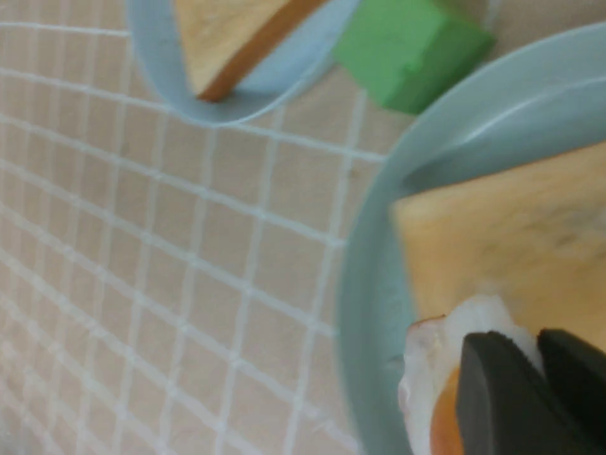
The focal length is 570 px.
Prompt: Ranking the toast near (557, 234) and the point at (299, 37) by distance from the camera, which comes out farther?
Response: the point at (299, 37)

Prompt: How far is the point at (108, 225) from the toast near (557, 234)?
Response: 30.8 cm

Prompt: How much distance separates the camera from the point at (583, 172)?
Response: 17.2 cm

